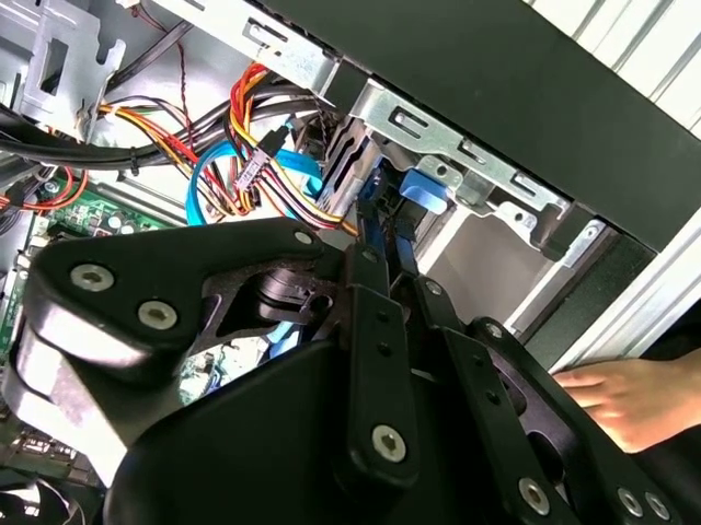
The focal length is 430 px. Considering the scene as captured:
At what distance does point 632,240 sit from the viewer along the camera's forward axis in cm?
15.3

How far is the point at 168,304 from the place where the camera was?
0.072m

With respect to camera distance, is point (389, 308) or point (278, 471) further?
point (389, 308)

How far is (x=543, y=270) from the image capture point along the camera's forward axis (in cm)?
16.8

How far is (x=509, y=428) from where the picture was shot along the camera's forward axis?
0.079 m

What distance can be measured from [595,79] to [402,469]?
0.408 feet

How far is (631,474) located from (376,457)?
0.060 meters

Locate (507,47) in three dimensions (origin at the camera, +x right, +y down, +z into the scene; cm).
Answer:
(4.5, -6.0, 12.0)

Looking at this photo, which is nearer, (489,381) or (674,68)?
(489,381)

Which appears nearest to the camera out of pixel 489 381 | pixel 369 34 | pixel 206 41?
pixel 489 381

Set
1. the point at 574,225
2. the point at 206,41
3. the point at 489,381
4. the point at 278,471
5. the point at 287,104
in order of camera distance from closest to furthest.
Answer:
the point at 278,471
the point at 489,381
the point at 574,225
the point at 287,104
the point at 206,41

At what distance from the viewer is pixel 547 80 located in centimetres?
12.5

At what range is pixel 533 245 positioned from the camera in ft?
0.539

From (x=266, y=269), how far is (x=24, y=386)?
4.9cm

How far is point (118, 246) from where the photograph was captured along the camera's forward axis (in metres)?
0.077

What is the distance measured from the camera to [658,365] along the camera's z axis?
408 millimetres

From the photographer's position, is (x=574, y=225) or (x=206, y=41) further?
(x=206, y=41)

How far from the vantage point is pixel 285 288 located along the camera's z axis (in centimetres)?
10.7

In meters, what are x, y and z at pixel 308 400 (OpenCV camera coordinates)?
(-0.007, 0.024, 0.074)

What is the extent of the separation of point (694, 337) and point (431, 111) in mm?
458

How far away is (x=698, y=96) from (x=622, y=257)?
24.7 cm

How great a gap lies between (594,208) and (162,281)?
0.137 metres

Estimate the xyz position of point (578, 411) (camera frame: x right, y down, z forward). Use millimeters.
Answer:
(53, 35, 99)
